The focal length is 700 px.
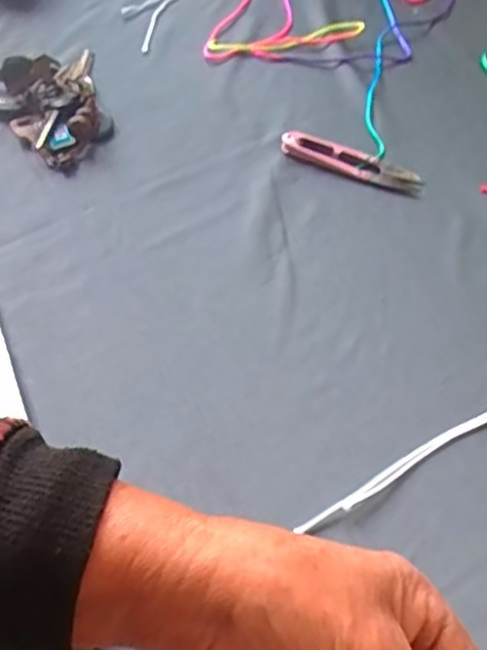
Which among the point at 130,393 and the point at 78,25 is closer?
the point at 130,393

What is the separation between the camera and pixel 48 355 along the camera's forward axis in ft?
1.379

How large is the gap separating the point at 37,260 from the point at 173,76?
0.211 m

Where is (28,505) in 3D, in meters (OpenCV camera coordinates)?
(-0.076, 0.064, 0.246)

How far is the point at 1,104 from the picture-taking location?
1.853ft

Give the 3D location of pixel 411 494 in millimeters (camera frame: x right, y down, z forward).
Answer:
(88, 89, 360)

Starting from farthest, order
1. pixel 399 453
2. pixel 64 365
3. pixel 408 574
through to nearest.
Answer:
pixel 64 365 > pixel 399 453 > pixel 408 574

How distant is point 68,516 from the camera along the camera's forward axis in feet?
0.801

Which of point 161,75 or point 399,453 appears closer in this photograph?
point 399,453

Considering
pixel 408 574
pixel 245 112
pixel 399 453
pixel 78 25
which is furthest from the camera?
pixel 78 25

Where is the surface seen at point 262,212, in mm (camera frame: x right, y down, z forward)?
(13, -76, 480)

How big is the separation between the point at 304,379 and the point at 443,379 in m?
0.080

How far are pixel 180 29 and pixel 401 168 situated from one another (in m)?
0.247

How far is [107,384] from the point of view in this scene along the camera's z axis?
0.408 meters

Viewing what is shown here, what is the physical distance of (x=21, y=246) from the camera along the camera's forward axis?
1.555 feet

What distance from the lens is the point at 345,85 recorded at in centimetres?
55.8

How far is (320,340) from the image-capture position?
1.373 ft

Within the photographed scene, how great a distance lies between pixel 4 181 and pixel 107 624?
35.4cm

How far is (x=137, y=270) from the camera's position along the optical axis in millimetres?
457

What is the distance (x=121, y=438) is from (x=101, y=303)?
0.096 meters

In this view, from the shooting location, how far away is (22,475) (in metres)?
0.254

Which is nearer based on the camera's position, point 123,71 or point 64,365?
point 64,365

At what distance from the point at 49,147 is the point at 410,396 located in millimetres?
320
